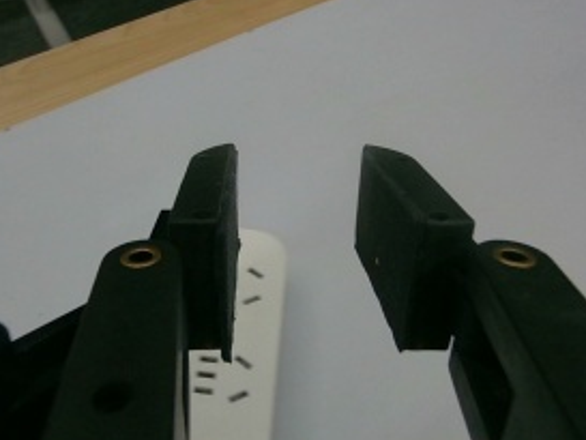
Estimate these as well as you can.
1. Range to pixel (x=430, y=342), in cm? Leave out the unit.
8.7
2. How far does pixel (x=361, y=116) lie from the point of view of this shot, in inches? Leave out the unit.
13.1
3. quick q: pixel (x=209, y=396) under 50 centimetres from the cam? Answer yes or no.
Yes.
